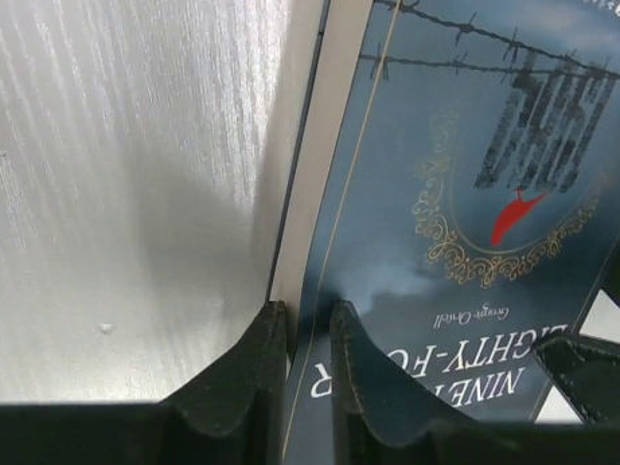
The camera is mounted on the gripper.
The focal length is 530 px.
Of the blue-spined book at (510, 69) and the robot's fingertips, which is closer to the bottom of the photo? The robot's fingertips
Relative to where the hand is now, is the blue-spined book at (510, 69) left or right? Right
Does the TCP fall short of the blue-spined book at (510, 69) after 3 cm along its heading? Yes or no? Yes
